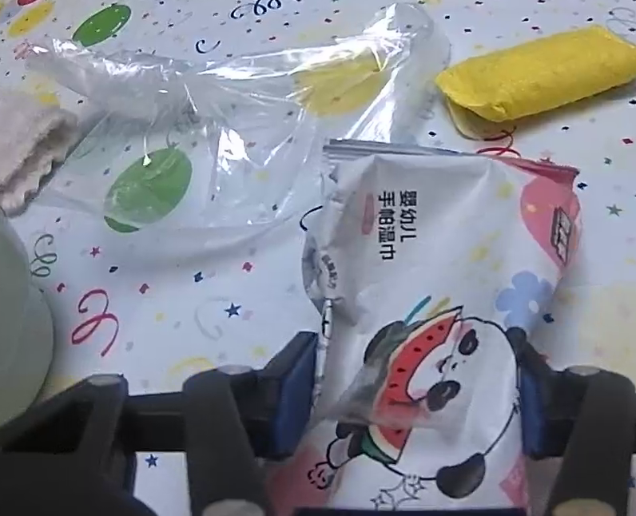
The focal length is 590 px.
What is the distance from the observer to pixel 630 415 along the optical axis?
76mm

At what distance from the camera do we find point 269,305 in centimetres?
20.1

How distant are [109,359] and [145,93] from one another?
0.402 ft

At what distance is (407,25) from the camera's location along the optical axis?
0.850 ft

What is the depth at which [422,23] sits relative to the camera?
10.07 inches

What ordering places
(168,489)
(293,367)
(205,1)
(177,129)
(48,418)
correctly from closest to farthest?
(48,418), (293,367), (168,489), (177,129), (205,1)

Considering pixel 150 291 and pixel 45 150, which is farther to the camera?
pixel 45 150

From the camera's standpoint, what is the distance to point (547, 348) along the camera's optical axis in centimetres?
17.0

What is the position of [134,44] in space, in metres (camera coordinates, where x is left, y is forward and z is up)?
(0.114, 0.332, 0.124)

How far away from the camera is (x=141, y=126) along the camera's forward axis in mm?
277

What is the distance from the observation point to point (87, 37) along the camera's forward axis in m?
0.35

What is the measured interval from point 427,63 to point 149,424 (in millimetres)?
205

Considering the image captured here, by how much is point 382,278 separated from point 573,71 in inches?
5.68

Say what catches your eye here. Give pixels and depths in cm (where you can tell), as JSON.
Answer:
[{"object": "yellow sponge", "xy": [545, 73], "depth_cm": 22.0}, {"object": "crumpled clear plastic bag", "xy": [249, 109]}]

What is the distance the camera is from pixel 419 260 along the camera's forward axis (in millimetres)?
136

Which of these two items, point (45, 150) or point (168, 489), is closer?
point (168, 489)

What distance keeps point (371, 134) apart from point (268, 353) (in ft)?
0.33

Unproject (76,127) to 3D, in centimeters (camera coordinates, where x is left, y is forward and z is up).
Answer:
(12.9, 29.1, 6.5)
